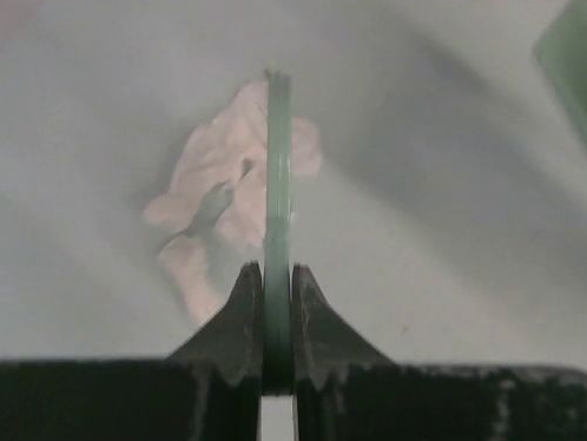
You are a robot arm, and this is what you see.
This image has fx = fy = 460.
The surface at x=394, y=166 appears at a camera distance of 16 inches.
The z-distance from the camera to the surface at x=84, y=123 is 16 inches.
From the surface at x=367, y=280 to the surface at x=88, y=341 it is 10 inches.
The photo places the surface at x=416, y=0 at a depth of 17 inches.
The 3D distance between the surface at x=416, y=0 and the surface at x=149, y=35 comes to 10 inches.
